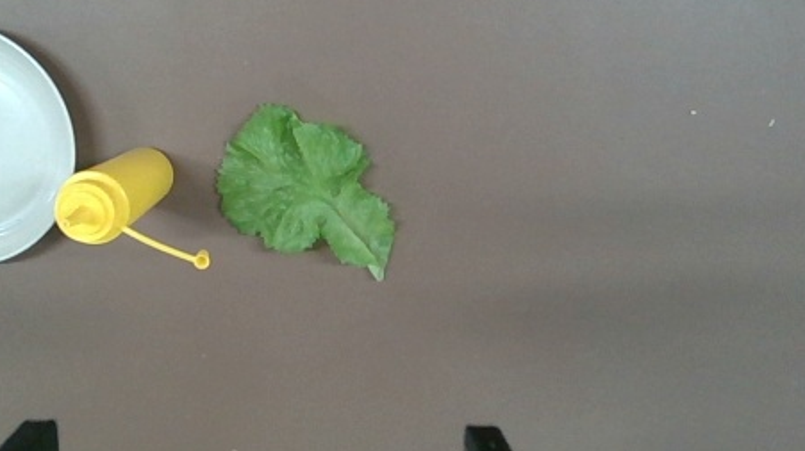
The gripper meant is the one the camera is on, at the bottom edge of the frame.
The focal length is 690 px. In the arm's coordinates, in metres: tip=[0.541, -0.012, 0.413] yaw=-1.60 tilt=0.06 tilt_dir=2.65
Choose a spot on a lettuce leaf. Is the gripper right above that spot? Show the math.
Lettuce leaf: at (291, 191)
Spot straight below the gripper: (308, 180)
Offset right in the picture ≈ -0.013 m
Offset up in the picture ≈ -0.009 m
Picture right, in the arm's axes = (cos(yaw), sin(yaw)) = (cos(-1.60), sin(-1.60)) = (-0.029, -1.000)
Picture up, in the arm's axes = (-sin(yaw), cos(yaw)) = (1.000, -0.029)
Move = offset right × picture right + offset up × picture up = -0.013 × (-0.029, -1.000) + (-0.009) × (1.000, -0.029) = (-0.009, 0.013) m
New position = tip + move = (0.541, -0.012) + (-0.009, 0.013) = (0.532, 0.001) m
Length of the move = √((-0.009)² + 0.013²) = 0.016 m
Lined up (within 0.02 m)? 0.016 < 0.02, so yes
